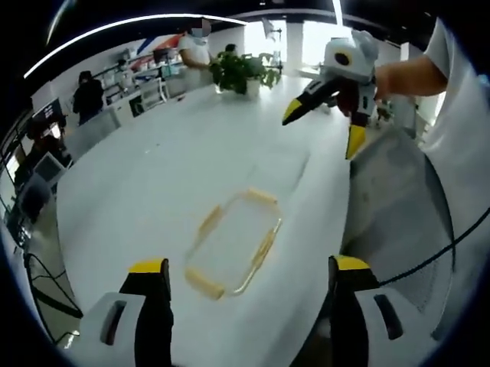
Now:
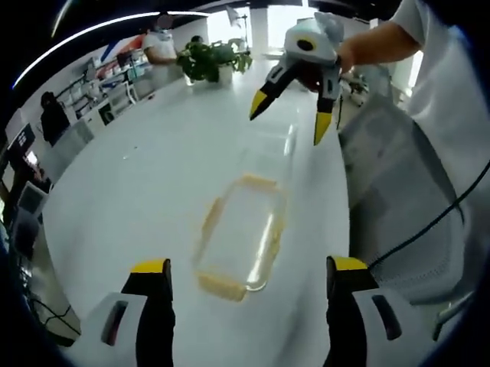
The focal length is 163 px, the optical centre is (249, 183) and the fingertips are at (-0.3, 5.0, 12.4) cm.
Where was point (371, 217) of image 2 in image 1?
[365, 251]
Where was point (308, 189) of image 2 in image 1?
[308, 213]
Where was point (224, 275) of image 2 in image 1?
[209, 275]
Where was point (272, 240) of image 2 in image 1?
[259, 252]
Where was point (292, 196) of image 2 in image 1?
[289, 216]
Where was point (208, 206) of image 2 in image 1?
[209, 210]
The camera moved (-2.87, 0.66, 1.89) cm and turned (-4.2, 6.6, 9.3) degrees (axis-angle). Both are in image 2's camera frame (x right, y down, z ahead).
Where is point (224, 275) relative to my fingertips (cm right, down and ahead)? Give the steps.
Match in image 1: (209, 275)
Lens distortion: large, but it has little effect on this depth
Without the rotation = (209, 275) rotated by (4.2, -6.6, -9.3) degrees = (205, 269)
Parallax in x = 205 - 224 = -19 px
Pixels from centre = 205 - 249 = -44 px
Depth = (focal length * move right - pixels from centre * move ahead) / parallax = (163 * (-2.87) - (-44) * 1.89) / (-19) = (-467.81 - (-83.16)) / (-19) = -384.65 / (-19) = 20.2 cm
Right of the camera ~ -3.5 cm
Down from the camera ~ 12.9 cm
From the fingertips = (right, down, depth) - fingertips = (-3.5, 12.9, 20.2) - (-0.3, 5.0, 12.4) = (-3.2, 7.9, 7.8) cm
Between the fingers? no
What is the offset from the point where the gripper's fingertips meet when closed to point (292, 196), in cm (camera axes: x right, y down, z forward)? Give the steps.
Match in image 1: (289, 216)
Lens distortion: small
Without the rotation = (289, 216) rotated by (4.2, -6.6, -9.3) degrees = (273, 198)
Parallax in x = 273 - 292 = -19 px
Pixels from centre = 273 - 249 = 24 px
Depth = (focal length * move right - pixels from centre * move ahead) / parallax = (163 * (-2.87) - 24 * 1.89) / (-19) = (-467.81 - 45.36) / (-19) = -513.17 / (-19) = 27.0 cm
Right of the camera ~ 7.3 cm
Down from the camera ~ 2.2 cm
From the fingertips = (right, down, depth) - fingertips = (7.3, 2.2, 27.0) - (-0.3, 5.0, 12.4) = (7.6, -2.8, 14.6) cm
Between the fingers? no
